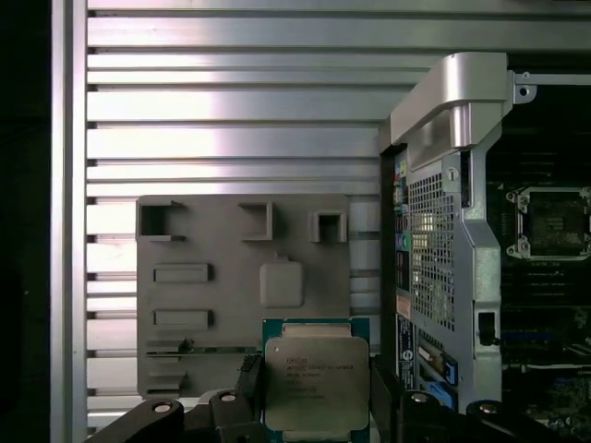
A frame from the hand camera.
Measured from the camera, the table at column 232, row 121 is 38.5 cm away.
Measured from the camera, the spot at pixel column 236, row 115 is 38.4 cm away.
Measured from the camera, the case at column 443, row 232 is 26.1 cm away.
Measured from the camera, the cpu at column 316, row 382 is 14.8 cm away.
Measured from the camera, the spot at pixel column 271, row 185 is 38.5 cm away.
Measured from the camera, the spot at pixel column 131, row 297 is 37.7 cm away.
